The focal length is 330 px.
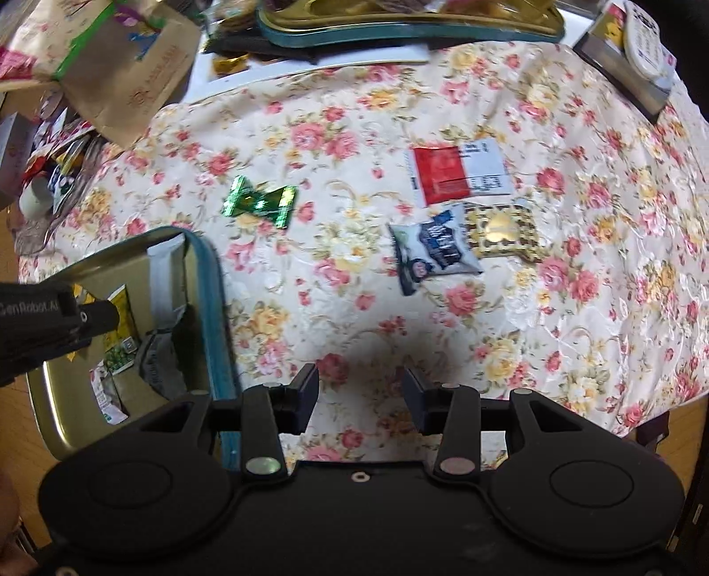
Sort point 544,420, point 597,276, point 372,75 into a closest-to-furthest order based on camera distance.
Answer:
point 544,420, point 597,276, point 372,75

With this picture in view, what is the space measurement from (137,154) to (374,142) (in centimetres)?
22.4

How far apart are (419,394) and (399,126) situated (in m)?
0.224

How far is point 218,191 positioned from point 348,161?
0.113 metres

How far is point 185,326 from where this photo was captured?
0.250 meters

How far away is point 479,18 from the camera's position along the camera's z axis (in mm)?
206

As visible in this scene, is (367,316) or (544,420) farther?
(367,316)

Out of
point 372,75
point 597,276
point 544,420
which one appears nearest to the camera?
point 544,420

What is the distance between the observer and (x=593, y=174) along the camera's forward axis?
232 mm

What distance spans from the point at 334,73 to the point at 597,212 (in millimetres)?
257

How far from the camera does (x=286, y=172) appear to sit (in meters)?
0.251

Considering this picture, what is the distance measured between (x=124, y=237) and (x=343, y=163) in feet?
0.745

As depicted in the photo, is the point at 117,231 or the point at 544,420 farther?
the point at 117,231

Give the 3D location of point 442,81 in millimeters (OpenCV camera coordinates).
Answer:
(69, -183, 240)

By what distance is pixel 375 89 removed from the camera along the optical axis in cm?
25.1

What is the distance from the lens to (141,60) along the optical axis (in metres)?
0.207

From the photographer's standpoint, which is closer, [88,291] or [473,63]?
[473,63]

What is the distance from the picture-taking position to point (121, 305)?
0.820 feet

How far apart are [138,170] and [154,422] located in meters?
0.292

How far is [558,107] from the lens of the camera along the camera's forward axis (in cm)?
22.8

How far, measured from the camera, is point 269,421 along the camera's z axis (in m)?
0.073

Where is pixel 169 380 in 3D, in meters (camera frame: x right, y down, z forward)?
(-0.150, 0.069, 0.217)

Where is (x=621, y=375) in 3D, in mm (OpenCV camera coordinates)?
(216, 71, 207)
